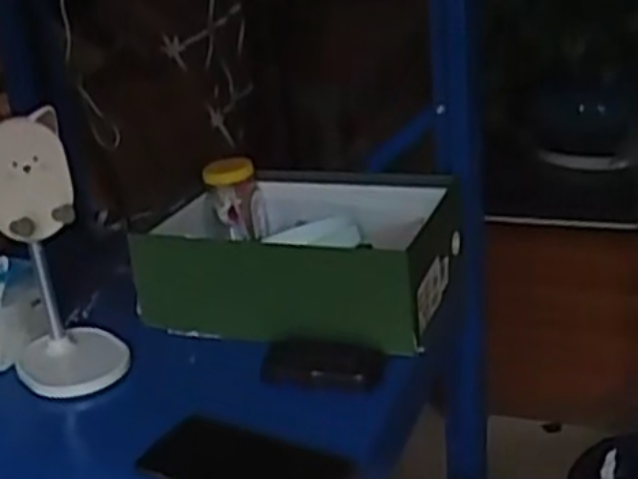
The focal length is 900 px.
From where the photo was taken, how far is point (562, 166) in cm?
171.4

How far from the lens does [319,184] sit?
3.320ft

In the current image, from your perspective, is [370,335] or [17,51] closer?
[370,335]

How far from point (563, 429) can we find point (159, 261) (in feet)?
3.687

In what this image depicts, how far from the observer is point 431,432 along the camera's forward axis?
1.205m

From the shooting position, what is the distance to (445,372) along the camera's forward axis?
3.728 ft

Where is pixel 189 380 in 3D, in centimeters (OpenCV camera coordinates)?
(-12.1, 13.2, 84.1)

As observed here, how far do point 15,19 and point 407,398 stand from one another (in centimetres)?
74.4

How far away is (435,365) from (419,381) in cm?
26.7

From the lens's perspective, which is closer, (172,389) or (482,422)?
(172,389)

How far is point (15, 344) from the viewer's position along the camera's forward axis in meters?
0.903

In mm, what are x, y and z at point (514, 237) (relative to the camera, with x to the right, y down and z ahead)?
(327, -3, 1505)

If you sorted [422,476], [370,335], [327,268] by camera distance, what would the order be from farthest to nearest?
[422,476], [370,335], [327,268]

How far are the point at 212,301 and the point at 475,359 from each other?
0.420m

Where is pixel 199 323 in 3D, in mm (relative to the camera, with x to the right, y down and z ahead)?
(-124, 87, 935)

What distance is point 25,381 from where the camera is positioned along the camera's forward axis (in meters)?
0.868

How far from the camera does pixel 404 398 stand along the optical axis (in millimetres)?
833

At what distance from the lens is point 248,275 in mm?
872

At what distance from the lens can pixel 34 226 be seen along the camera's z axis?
2.715 feet

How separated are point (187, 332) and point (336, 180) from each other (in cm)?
24.2

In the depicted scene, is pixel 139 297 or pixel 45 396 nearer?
pixel 45 396

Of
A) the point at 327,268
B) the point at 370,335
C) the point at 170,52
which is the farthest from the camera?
the point at 170,52

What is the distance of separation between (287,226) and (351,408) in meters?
0.317
